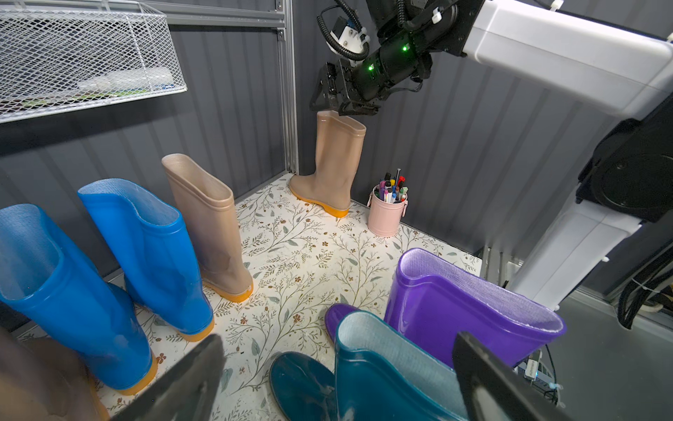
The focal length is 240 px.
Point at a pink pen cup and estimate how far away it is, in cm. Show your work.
Position in the image: (386, 214)
Opposite edges: (368, 206), (400, 220)
Span in the image = √((400 - 368)² + (220 - 206)²) = 35 px
Real span ≈ 9.6 cm
Distance = focal length · real span / span in the image = 240 · 9.6 / 35 = 65.8 cm
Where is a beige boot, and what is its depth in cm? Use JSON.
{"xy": [204, 198], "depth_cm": 33.8}
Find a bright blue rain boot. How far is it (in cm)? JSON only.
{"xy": [141, 225], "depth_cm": 29.2}
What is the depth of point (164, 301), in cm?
38.5
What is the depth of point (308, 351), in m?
0.443
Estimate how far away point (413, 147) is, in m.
0.670
